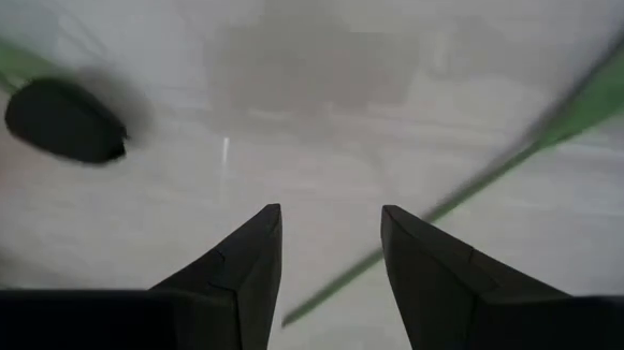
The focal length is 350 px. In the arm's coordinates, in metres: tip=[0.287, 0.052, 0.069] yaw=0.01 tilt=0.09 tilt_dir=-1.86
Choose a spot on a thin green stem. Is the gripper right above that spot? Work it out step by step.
Thin green stem: at (513, 162)
Where the gripper would land: (327, 130)
Offset right in the picture ≈ 0.099 m
Offset up in the picture ≈ -0.017 m
Picture right, in the arm's axes = (cos(yaw), sin(yaw)) = (cos(0.01), sin(0.01)) = (1.000, 0.010)
Picture up, in the arm's axes = (-sin(yaw), cos(yaw)) = (-0.010, 1.000)
Move = offset right × picture right + offset up × picture up = 0.099 × (1.000, 0.010) + (-0.017) × (-0.010, 1.000) = (0.099, -0.016) m
Goal = tip + move = (0.287, 0.052) + (0.099, -0.016) = (0.386, 0.036) m
Length of the move = √(0.099² + (-0.016)²) = 0.100 m
Lined up (within 0.02 m)? 0.100 ≥ 0.02, so no
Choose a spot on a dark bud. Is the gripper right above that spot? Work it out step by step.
Dark bud: at (66, 121)
Where the gripper would land: (327, 130)
Offset right in the picture ≈ -0.110 m
Offset up in the picture ≈ 0.016 m
Picture right, in the arm's axes = (cos(yaw), sin(yaw)) = (cos(0.01), sin(0.01)) = (1.000, 0.010)
Picture up, in the arm's axes = (-sin(yaw), cos(yaw)) = (-0.010, 1.000)
Move = offset right × picture right + offset up × picture up = -0.110 × (1.000, 0.010) + 0.016 × (-0.010, 1.000) = (-0.110, 0.015) m
Goal = tip + move = (0.287, 0.052) + (-0.110, 0.015) = (0.177, 0.067) m
Length of the move = √((-0.110)² + 0.015²) = 0.111 m
Lined up (within 0.02 m)? 0.111 ≥ 0.02, so no
